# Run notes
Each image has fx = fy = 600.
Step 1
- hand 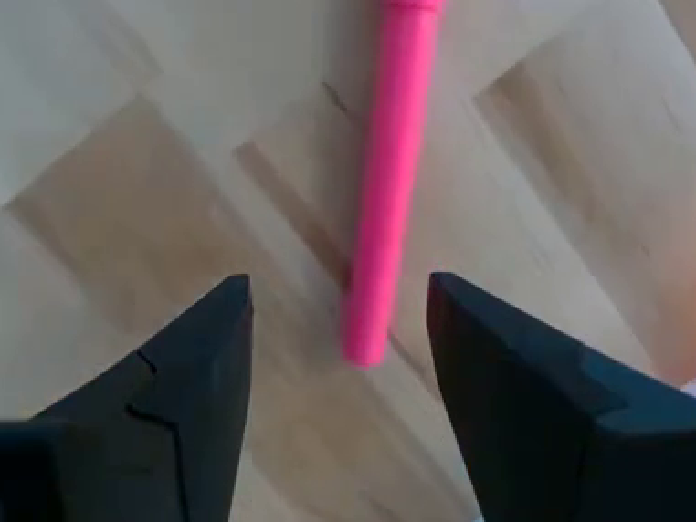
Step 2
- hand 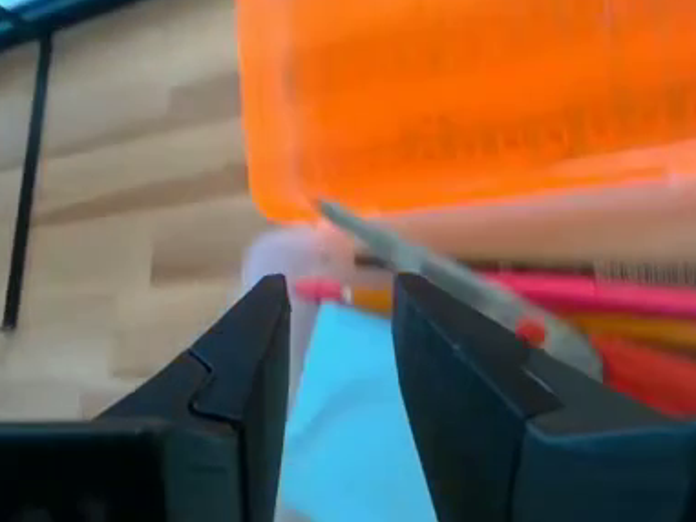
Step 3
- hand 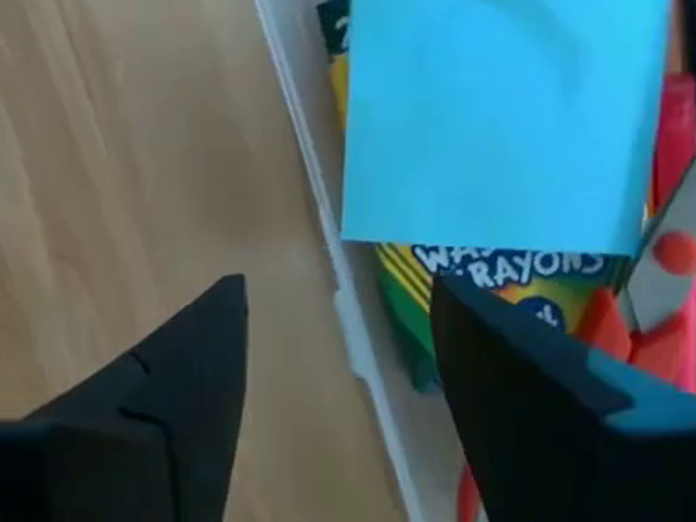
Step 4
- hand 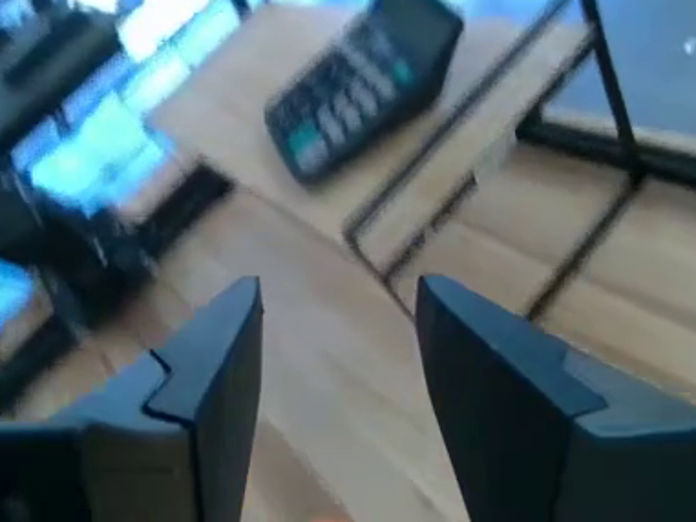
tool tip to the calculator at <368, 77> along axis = 30 cm.
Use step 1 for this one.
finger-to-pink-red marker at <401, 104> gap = 4 cm.
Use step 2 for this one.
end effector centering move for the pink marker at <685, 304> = 12 cm to the right / 5 cm down.
